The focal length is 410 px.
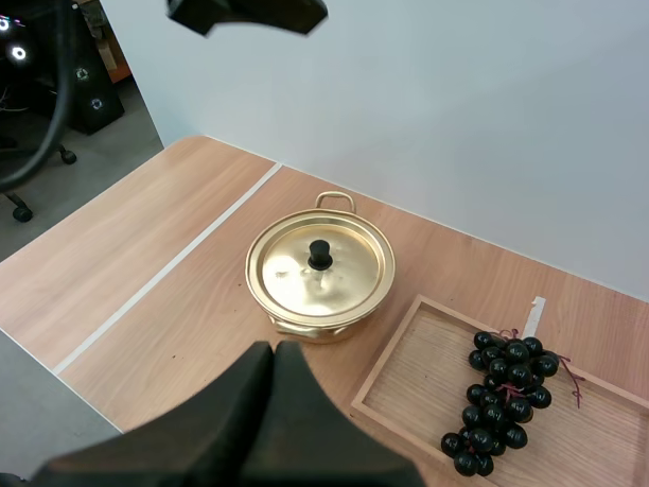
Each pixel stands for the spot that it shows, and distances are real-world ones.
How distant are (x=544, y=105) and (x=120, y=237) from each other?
582mm

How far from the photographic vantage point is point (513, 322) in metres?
0.49

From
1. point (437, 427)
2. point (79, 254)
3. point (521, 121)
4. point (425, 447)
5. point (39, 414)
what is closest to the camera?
point (425, 447)

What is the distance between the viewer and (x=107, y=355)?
18.95 inches

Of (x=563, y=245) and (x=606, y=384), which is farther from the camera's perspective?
(x=563, y=245)

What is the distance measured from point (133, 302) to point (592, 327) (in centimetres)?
56.8

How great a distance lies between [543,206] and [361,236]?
0.22m

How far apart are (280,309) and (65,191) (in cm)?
185.4

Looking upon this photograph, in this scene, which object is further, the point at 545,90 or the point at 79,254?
the point at 79,254

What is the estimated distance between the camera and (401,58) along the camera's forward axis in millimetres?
468

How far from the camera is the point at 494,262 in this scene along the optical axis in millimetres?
553

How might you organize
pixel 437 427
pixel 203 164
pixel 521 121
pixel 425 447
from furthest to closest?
pixel 203 164
pixel 521 121
pixel 437 427
pixel 425 447

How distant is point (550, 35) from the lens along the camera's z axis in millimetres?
373

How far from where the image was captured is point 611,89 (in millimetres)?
375

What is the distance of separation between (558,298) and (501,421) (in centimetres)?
21.9

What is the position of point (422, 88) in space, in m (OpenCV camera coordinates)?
(0.114, -0.180, 0.478)

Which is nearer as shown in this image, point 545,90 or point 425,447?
point 425,447

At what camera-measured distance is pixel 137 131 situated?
7.133 feet

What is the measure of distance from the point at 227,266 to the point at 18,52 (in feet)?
6.68

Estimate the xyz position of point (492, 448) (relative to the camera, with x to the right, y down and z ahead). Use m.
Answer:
(0.151, 0.184, 0.365)

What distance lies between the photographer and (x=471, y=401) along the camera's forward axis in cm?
40.8

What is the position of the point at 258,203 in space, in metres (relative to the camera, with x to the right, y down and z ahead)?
(-0.105, -0.064, 0.654)

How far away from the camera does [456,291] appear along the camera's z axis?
1.720 ft
